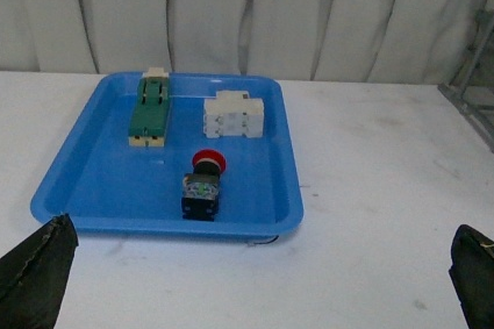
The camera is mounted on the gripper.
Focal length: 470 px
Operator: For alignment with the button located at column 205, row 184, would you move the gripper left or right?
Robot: left
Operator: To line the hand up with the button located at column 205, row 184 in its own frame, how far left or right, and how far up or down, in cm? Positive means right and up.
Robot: -1.7, -21.7
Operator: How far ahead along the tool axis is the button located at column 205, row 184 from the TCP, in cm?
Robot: 29.6
